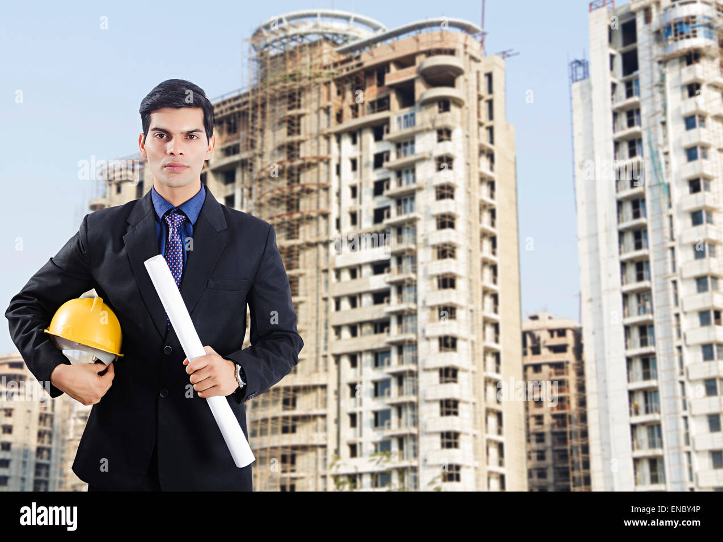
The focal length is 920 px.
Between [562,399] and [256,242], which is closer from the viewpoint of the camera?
[256,242]

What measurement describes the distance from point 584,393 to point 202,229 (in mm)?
48572

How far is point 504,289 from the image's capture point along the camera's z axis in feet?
158

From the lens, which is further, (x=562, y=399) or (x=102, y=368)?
(x=562, y=399)

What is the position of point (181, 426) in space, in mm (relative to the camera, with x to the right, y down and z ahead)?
(-417, 360, 2130)

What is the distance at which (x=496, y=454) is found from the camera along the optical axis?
4523 cm

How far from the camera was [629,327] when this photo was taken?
42.3 m

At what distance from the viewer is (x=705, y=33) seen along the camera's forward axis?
43.3m

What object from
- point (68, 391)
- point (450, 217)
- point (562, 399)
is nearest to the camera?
point (68, 391)

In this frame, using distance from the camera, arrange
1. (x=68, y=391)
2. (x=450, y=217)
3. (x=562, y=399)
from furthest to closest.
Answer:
1. (x=562, y=399)
2. (x=450, y=217)
3. (x=68, y=391)

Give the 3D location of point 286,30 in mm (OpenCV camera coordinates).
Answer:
(-4141, -13319, 50962)

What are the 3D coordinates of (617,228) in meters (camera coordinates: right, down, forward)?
(12.15, -2.01, 43.77)

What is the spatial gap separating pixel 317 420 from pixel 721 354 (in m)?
19.0

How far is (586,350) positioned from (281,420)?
1497 cm

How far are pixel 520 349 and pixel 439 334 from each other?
7.30 metres

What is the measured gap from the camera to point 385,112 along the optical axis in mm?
47877

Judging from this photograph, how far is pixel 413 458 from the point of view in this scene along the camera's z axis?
4166 cm

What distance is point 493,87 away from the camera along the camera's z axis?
5057cm

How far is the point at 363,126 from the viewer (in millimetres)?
49031

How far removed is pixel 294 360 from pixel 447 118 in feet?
144

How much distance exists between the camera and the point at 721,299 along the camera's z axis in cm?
3943

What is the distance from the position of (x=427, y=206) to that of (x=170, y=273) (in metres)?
43.2
